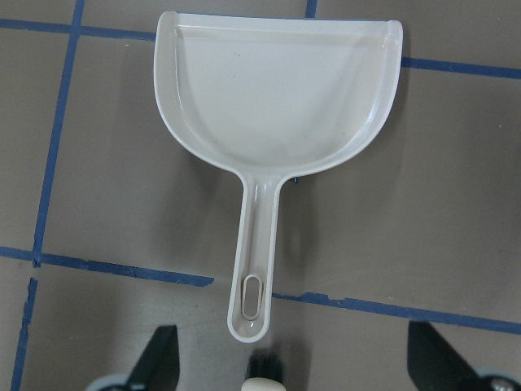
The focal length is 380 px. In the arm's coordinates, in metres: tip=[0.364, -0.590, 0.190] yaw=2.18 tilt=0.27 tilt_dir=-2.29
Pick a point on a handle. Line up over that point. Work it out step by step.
Handle: pixel (250, 296)
Going straight down, the gripper lands at: (291, 288)
Gap right in the picture ≈ -0.031 m
Gap up in the picture ≈ 0.001 m
Picture right, in the arm's axes = (cos(yaw), sin(yaw)) = (cos(2.18), sin(2.18)) = (-0.572, 0.820)
Picture up, in the arm's axes = (-sin(yaw), cos(yaw)) = (-0.820, -0.572)
Move = gap right · picture right + gap up · picture up = -0.031 · (-0.572, 0.820) + 0.001 · (-0.820, -0.572) = (0.017, -0.026) m
Target = tip + move = (0.364, -0.590) + (0.017, -0.026) = (0.381, -0.616) m
Length of the move = √(0.017² + (-0.026)²) = 0.031 m
Lined up before moving (within 0.02 m)? 0.031 ≥ 0.02, so no
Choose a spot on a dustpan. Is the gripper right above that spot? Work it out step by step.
Dustpan: pixel (275, 101)
Going straight down, the gripper lands at: (291, 288)
Gap right in the picture ≈ -0.010 m
Gap up in the picture ≈ 0.184 m
Picture right, in the arm's axes = (cos(yaw), sin(yaw)) = (cos(2.18), sin(2.18)) = (-0.572, 0.820)
Picture up, in the arm's axes = (-sin(yaw), cos(yaw)) = (-0.820, -0.572)
Move = gap right · picture right + gap up · picture up = -0.010 · (-0.572, 0.820) + 0.184 · (-0.820, -0.572) = (-0.145, -0.113) m
Target = tip + move = (0.364, -0.590) + (-0.145, -0.113) = (0.219, -0.703) m
Length of the move = √((-0.145)² + (-0.113)²) = 0.184 m
Lined up (within 0.02 m)? 0.184 ≥ 0.02, so no
